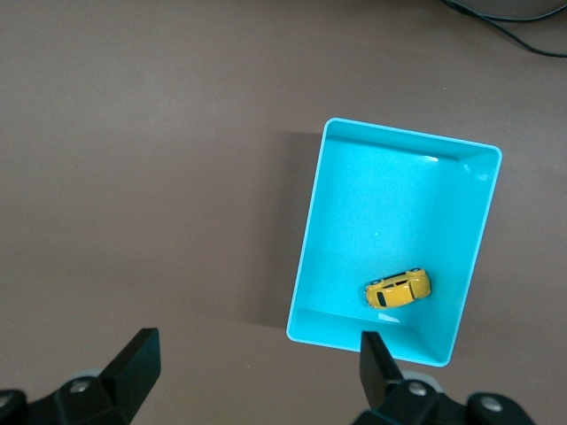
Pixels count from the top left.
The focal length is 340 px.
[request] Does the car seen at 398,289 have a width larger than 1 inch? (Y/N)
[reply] Y
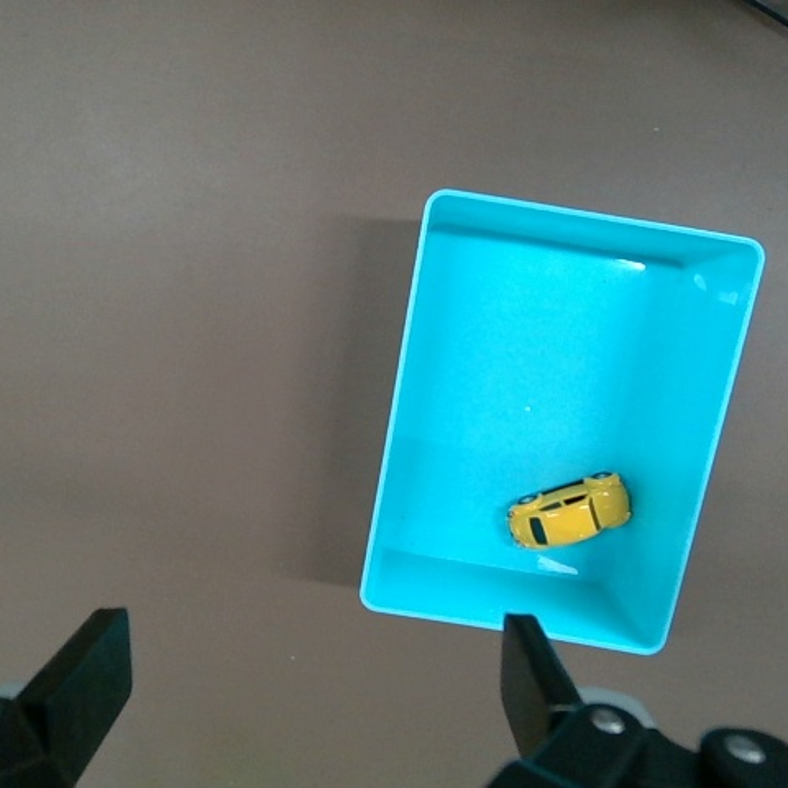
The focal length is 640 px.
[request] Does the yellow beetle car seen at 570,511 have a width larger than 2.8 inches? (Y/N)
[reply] N
